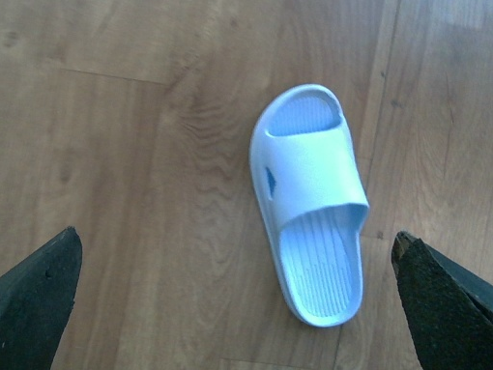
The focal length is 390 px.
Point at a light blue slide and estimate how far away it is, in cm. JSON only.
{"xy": [312, 202], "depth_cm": 34.1}
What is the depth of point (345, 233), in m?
0.39
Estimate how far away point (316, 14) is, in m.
0.41
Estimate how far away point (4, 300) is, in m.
0.07
